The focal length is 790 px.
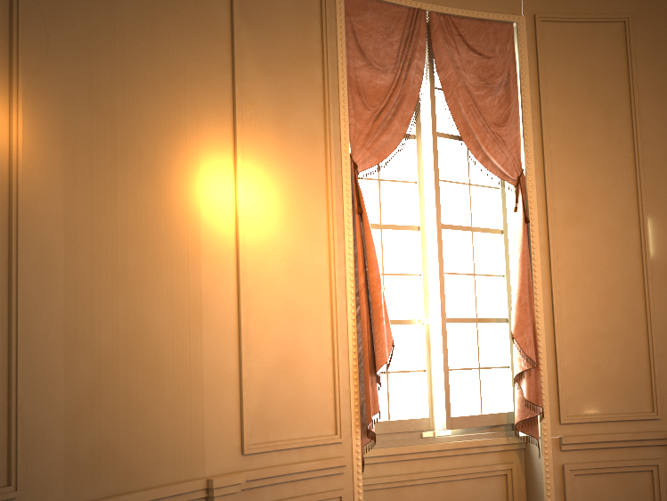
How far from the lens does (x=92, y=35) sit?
141 inches

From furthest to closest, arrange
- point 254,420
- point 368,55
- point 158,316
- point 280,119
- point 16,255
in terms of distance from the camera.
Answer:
1. point 368,55
2. point 280,119
3. point 254,420
4. point 158,316
5. point 16,255

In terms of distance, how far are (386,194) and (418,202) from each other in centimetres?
23

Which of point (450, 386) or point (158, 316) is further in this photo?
point (450, 386)

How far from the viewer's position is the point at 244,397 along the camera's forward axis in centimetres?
408

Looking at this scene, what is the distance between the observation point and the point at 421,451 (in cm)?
495

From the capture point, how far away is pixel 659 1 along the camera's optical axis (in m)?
5.55

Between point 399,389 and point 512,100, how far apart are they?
2094 mm

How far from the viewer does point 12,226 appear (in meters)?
3.02

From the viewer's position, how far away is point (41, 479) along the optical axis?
303 cm

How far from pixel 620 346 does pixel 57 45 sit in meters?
3.87

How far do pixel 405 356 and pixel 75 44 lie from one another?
271cm

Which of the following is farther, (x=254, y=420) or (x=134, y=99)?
(x=254, y=420)

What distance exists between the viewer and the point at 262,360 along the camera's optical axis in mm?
4223

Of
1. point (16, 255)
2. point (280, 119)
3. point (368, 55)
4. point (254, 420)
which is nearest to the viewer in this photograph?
point (16, 255)

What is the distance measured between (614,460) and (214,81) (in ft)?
11.4

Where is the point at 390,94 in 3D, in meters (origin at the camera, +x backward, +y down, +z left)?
(-4.99, -0.97, -0.36)

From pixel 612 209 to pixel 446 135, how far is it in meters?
1.26

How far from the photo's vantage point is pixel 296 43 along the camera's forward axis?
15.5 ft

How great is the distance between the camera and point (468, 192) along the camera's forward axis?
211 inches

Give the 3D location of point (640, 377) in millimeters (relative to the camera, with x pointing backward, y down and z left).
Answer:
(-5170, 852, -2068)

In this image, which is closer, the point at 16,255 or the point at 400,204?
the point at 16,255

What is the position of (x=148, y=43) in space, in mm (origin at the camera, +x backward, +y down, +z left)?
(-3902, -988, 882)
